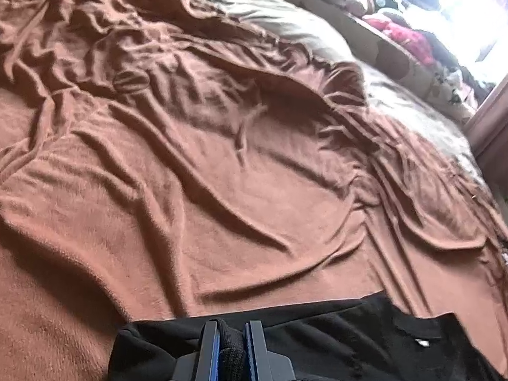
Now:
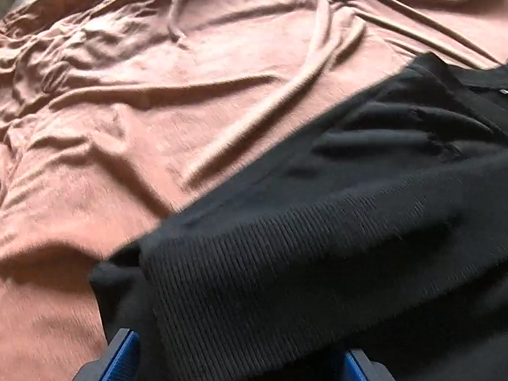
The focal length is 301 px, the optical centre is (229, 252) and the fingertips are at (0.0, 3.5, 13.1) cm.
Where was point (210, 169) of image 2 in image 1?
[218, 296]
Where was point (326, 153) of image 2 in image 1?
[292, 334]
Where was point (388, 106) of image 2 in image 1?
[341, 322]
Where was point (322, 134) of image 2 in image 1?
[296, 320]
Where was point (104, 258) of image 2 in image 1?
[122, 313]
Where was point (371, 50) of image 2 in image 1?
[355, 264]
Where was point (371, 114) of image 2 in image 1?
[329, 322]
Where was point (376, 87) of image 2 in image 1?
[342, 305]
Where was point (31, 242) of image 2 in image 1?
[49, 239]
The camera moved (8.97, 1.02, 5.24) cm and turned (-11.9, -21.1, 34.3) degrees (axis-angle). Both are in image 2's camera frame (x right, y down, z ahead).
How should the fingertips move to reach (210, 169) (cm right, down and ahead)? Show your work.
Match in image 1: (218, 296)
Lens distortion: small
With the camera's turn undone = (218, 296) rotated by (11.9, 21.1, -34.3) degrees = (336, 201)
Parallax in x = 336 - 210 = 126 px
Pixels from centre = 336 - 229 = 107 px
Depth = (focal length * move right - pixels from centre * move ahead) / parallax = (301 * 8.97 - 107 * 5.24) / 126 = (2699.97 - 560.68) / 126 = 2139.29 / 126 = 17.0 cm
Right of the camera = (x - centre x) * depth / focal length = (210 - 229) * 17.0 / 301 = -1.1 cm
Down from the camera = (y - centre y) * depth / focal length = (169 - 252) * 17.0 / 301 = -4.7 cm
From the fingertips = (right, down, depth) - fingertips = (-1.1, -4.7, 17.0) - (0.0, 3.5, 13.1) = (-1.1, -8.2, 3.9) cm
If I closed now, would that point be between the fingertips? no
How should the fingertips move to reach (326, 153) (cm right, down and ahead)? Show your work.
Match in image 1: (292, 334)
Lens distortion: significant, but it mostly cancels in the depth
With the camera's turn undone = (292, 334) rotated by (11.9, 21.1, -34.3) degrees = (439, 188)
Parallax in x = 439 - 326 = 113 px
Pixels from centre = 439 - 229 = 210 px
Depth = (focal length * move right - pixels from centre * move ahead) / parallax = (301 * 8.97 - 210 * 5.24) / 113 = (2699.97 - 1100.4) / 113 = 1599.57 / 113 = 14.2 cm
Right of the camera: about 5.0 cm
Down from the camera: about -5.0 cm
From the fingertips = (right, down, depth) - fingertips = (5.0, -5.0, 14.2) - (0.0, 3.5, 13.1) = (5.0, -8.5, 1.1) cm
If I closed now, would that point be between the fingertips? no
